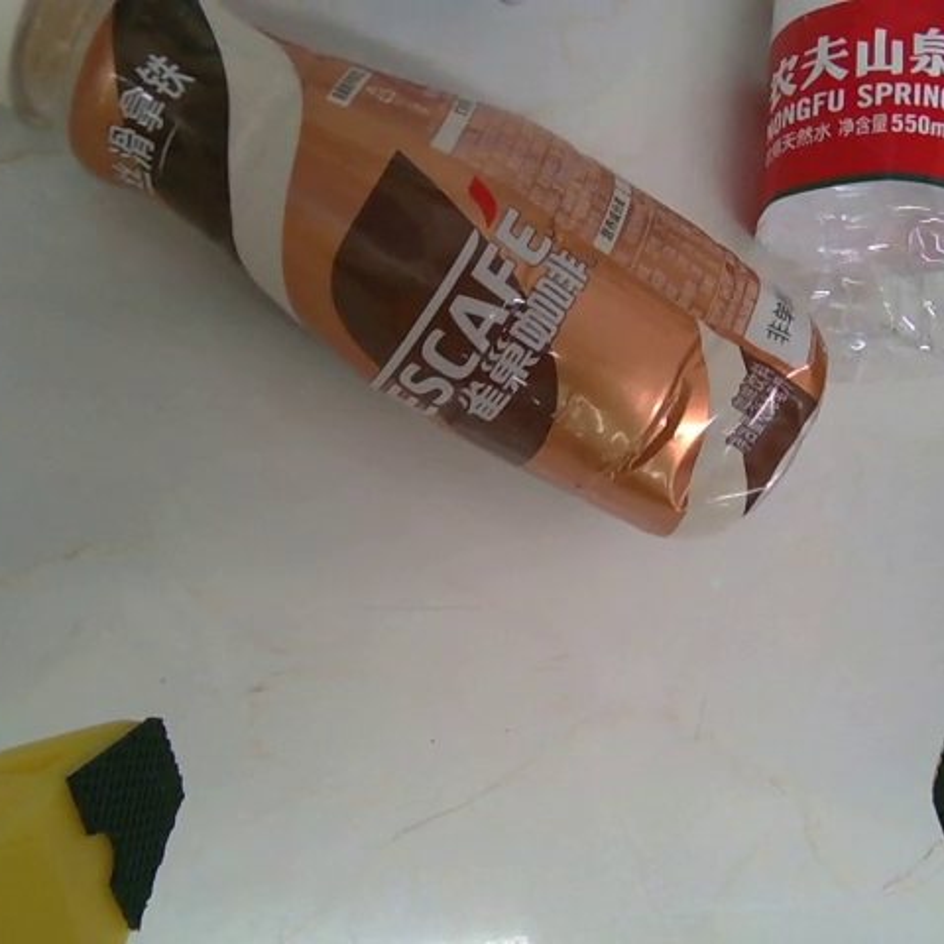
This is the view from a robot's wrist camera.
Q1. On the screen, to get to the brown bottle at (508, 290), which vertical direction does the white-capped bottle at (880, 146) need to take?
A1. Down.

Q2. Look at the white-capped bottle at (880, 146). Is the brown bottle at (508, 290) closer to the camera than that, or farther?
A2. Closer.

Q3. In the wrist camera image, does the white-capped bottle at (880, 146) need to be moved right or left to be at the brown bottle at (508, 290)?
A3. Left.

